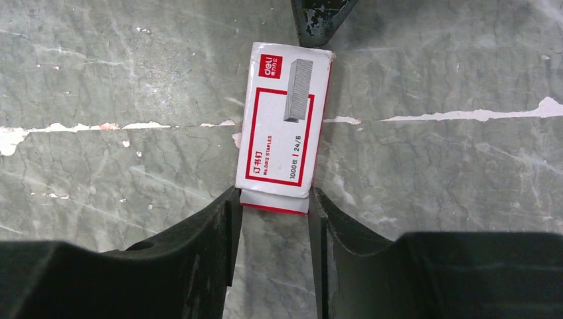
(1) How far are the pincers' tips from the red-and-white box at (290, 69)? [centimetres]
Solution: Roughly 6.2 cm
